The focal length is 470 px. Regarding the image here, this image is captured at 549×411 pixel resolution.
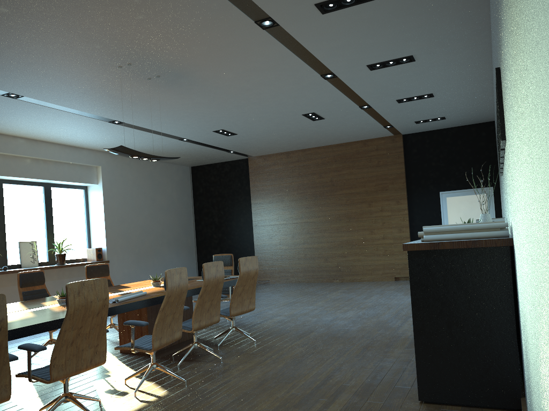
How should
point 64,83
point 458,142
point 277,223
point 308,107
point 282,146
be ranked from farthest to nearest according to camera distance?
point 277,223 → point 282,146 → point 458,142 → point 308,107 → point 64,83

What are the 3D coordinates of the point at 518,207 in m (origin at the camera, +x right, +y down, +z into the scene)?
(1.07, -0.09, 2.09)

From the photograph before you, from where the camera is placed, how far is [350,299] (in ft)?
30.7

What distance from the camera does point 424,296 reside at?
3.61m

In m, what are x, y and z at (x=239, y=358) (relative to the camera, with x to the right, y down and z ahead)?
(-0.39, 1.49, 5.41)

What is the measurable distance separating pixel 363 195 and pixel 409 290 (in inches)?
126

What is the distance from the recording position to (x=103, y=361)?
3.96 meters

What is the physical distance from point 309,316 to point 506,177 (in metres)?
4.53

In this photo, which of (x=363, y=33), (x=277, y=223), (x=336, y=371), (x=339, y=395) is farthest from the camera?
(x=277, y=223)

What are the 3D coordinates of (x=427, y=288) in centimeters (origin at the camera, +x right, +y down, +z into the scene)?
(116, 46, 361)

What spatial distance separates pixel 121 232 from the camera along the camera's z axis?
12.0 m

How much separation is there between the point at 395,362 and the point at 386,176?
26.3 ft

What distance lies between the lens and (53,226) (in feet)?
35.3

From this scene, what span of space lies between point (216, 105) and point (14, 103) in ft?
10.5

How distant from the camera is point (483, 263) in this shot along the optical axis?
3.44m

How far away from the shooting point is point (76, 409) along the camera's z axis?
407 cm

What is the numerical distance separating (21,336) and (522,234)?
3.51m

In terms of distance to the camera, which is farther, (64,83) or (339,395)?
(64,83)

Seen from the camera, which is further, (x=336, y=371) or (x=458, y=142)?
(x=458, y=142)

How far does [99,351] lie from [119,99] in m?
4.88

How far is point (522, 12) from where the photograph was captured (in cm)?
106

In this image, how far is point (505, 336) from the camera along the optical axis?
11.1ft

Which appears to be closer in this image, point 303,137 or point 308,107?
point 308,107
